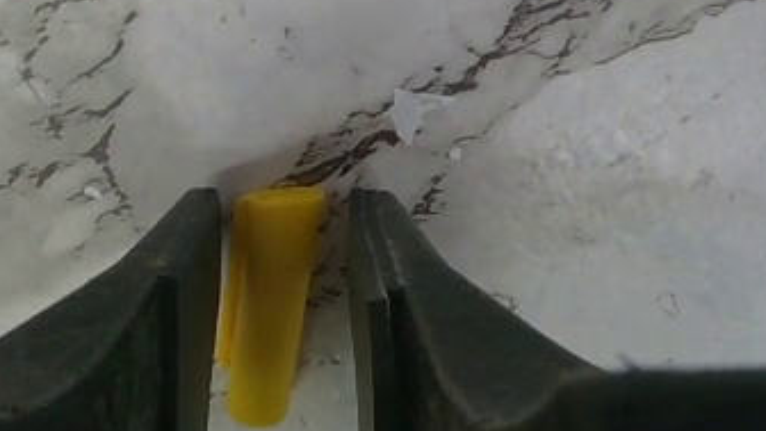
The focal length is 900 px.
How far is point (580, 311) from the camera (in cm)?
15.3
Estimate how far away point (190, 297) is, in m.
0.109
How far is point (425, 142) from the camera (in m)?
0.149
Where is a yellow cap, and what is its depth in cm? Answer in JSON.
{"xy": [279, 220], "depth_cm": 14.5}
